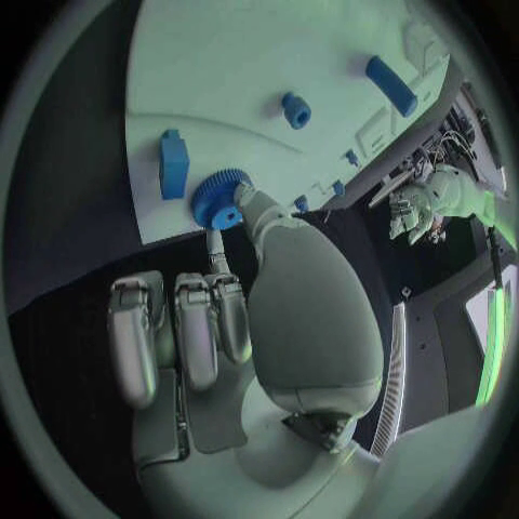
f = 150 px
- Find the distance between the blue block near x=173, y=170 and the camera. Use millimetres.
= 56
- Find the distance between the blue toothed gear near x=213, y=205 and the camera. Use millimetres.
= 118
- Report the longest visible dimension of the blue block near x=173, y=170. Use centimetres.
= 3.0
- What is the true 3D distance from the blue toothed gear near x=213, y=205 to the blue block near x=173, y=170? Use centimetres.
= 6.3
